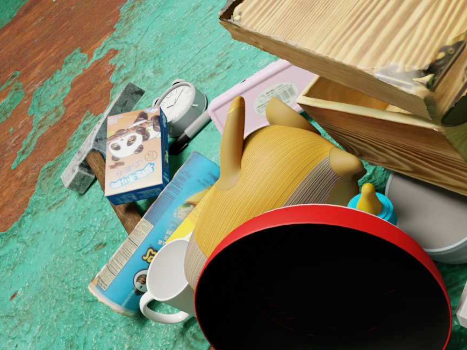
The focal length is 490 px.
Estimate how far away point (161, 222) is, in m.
0.630
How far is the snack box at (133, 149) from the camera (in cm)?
75.2
